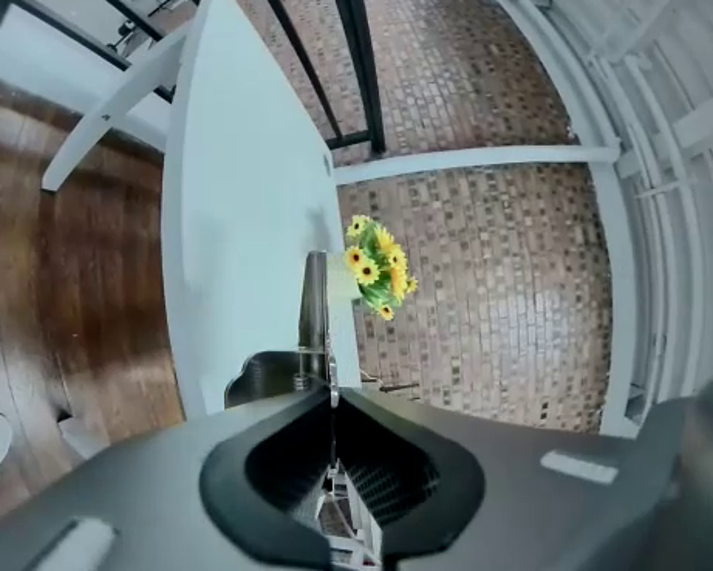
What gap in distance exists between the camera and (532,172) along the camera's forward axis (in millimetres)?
1173

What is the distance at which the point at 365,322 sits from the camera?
1348mm

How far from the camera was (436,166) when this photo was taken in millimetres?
1132

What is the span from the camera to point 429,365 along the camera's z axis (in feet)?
4.285

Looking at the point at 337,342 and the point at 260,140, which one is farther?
the point at 337,342

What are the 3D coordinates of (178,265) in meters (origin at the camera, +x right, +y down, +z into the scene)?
(-0.131, -0.014, 0.145)

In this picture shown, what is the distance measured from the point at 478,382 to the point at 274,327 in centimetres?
139.8

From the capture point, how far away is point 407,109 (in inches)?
49.90

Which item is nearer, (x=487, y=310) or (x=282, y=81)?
(x=282, y=81)

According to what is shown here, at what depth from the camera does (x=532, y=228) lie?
46.84 inches

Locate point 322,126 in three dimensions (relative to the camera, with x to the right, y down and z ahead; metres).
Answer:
(-0.210, -1.058, 1.354)

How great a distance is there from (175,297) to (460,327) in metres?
1.357

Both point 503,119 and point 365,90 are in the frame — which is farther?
point 503,119

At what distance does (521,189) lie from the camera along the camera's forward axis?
1190mm

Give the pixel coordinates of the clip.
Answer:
[316,307]

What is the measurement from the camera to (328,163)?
65.7 centimetres

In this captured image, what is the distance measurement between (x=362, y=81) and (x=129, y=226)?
3.443 ft

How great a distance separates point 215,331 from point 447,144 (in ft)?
5.063
